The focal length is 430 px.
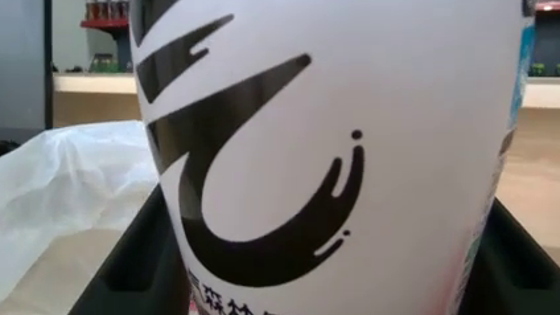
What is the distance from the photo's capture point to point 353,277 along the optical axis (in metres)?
0.069

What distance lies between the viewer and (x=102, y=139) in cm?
38.0

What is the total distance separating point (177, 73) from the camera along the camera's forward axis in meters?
0.064

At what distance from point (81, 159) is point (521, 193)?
0.435m

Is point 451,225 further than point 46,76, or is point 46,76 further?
point 46,76

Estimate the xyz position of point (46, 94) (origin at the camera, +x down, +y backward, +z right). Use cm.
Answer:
(-7.6, -53.3, -28.4)

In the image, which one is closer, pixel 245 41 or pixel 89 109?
pixel 245 41

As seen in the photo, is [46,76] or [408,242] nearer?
[408,242]

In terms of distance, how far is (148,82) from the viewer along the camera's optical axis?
69mm

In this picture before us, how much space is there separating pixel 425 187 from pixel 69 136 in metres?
0.372

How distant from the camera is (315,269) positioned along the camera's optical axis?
69 mm

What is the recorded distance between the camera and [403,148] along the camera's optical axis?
0.200 ft

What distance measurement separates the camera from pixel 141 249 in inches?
3.55

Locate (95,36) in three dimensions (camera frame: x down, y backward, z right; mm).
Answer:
(-714, -2611, -1093)

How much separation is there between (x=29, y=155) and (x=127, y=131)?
7.9 centimetres

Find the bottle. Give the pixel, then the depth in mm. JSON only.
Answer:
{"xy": [325, 164], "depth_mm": 62}

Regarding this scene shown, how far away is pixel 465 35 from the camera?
0.056 m

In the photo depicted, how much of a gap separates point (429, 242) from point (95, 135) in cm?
36.2
